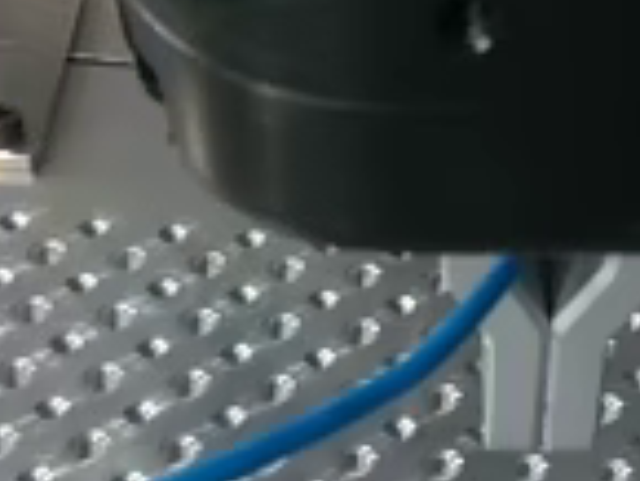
**Looking at this photo, what's the depth of pixel 2,302, in centimetres?**
Roughly 33.5 cm.

**Report the depth value at pixel 615,417. (in centimetres)**
Roughly 31.6 cm.

**Determine whether pixel 6,364 is positioned at a distance of less than 60 cm from the camera. (Y/N)**
Y.

**how far away is pixel 174,425 from the camera in this shot
(in centimetres)**
Roughly 30.9 cm.

